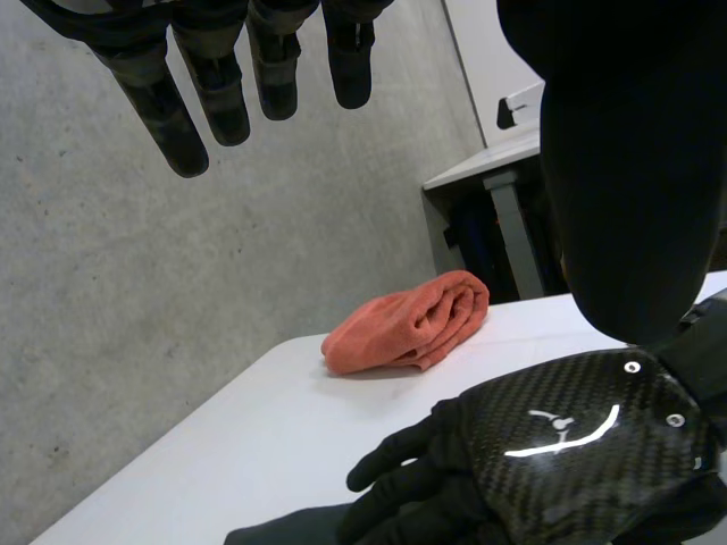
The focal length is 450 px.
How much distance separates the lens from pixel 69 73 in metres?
0.674

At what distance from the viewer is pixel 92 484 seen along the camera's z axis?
1.956ft

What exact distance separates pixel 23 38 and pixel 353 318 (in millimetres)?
623

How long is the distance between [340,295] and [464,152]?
1.423m

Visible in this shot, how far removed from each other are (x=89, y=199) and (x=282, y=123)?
0.537 metres

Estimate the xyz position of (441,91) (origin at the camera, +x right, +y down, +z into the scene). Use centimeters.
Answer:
(37.0, -89.4, 214.5)

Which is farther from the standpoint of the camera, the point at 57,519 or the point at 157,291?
the point at 157,291

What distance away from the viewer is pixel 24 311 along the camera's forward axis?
56.9cm

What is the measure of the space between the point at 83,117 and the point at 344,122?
0.780 meters

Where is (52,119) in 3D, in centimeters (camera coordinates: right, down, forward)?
(-45.2, -22.8, 64.1)

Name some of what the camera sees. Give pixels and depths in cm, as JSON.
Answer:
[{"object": "folded orange towel", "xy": [415, 324], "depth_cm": 55.4}]

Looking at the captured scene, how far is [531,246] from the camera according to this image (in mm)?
1597

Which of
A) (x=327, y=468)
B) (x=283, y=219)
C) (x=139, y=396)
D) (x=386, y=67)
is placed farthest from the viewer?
(x=386, y=67)

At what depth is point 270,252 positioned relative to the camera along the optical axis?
96.8cm

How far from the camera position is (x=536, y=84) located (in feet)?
6.977

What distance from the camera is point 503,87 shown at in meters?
2.217

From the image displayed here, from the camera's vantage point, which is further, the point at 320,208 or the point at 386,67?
the point at 386,67

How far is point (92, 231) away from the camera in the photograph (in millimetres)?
659
